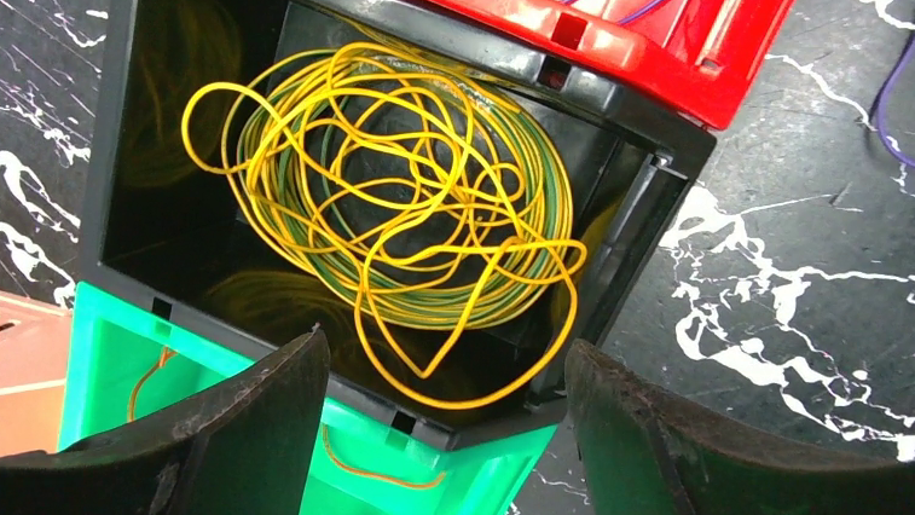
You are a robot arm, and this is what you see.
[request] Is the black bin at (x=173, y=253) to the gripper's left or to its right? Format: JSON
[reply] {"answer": "left"}
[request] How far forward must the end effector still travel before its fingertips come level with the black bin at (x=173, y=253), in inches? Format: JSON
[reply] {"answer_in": 2.0}
